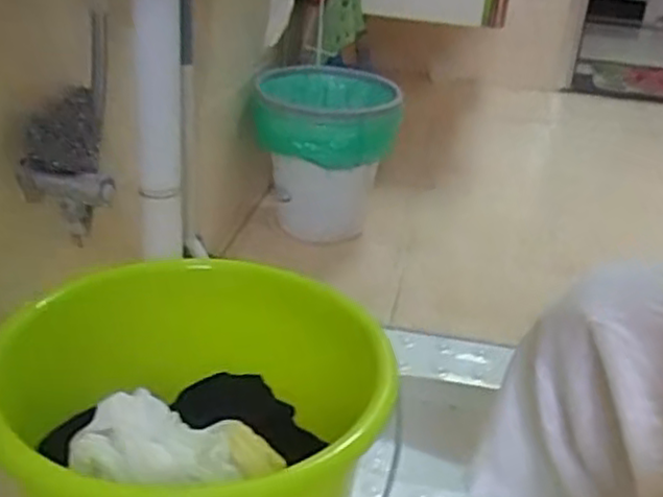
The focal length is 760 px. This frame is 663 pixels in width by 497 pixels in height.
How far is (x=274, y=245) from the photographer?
1323 mm

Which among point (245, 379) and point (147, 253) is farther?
point (147, 253)

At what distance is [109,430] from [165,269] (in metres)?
0.18

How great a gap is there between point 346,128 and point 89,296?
713 mm

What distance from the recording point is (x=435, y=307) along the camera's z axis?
128.1 cm

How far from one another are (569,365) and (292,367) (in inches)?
15.09

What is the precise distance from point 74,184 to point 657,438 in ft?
1.79

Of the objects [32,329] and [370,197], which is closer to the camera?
[32,329]

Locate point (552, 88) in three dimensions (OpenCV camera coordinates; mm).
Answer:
(707, -512, 2384)

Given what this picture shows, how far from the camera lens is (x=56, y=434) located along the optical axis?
66.1cm

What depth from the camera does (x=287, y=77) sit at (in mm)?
1330

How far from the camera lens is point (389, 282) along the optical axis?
4.480ft

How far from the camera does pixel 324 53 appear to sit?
1.46 metres

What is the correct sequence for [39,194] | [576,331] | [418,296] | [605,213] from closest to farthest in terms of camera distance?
1. [576,331]
2. [39,194]
3. [418,296]
4. [605,213]

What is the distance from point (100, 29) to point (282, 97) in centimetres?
53.5

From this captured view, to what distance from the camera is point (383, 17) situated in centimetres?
182.3

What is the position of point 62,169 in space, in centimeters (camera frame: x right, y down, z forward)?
(-24.8, -7.3, 71.0)

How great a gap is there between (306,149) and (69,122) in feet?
1.91

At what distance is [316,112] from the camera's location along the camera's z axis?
1260 millimetres

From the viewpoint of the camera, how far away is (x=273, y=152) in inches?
50.44

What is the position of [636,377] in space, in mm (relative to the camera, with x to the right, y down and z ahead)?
(166, 70, 404)

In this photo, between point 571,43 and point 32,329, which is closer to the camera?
point 32,329

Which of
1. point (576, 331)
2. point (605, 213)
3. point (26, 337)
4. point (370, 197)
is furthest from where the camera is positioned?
point (605, 213)
